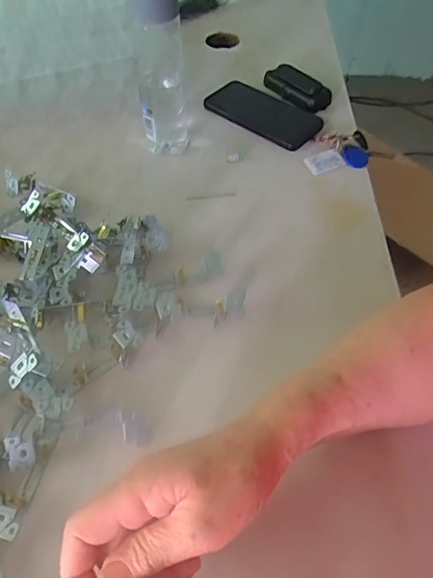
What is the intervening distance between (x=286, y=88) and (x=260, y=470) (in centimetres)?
58.1

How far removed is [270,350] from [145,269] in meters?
0.159

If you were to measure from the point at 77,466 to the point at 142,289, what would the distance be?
16.7 cm

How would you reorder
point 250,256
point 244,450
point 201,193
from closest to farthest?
point 244,450 < point 250,256 < point 201,193

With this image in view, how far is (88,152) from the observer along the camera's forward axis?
59.5 centimetres

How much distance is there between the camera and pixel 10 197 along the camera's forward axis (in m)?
0.543

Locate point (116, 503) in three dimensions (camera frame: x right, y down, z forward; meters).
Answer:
(-0.057, 0.122, 0.252)

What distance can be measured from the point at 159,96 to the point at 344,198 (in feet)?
0.863

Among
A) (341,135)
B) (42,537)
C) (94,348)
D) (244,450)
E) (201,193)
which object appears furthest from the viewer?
(341,135)

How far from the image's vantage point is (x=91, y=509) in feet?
0.831

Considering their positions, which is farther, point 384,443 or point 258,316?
point 258,316

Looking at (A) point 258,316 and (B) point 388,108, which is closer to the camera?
(A) point 258,316

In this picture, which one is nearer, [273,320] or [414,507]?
[414,507]

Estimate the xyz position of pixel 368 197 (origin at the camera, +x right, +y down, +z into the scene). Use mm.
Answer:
(186, -112, 543)

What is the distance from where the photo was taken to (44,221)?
51.7 centimetres

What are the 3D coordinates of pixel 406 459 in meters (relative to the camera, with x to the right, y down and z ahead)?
(0.149, 0.133, 0.348)

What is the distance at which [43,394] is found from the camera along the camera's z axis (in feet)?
1.213

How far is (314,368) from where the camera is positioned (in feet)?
1.051

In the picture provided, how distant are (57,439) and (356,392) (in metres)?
0.244

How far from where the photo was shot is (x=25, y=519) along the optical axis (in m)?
0.338

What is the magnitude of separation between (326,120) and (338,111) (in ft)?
0.132

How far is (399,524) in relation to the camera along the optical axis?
330 millimetres

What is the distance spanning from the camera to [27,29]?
682mm
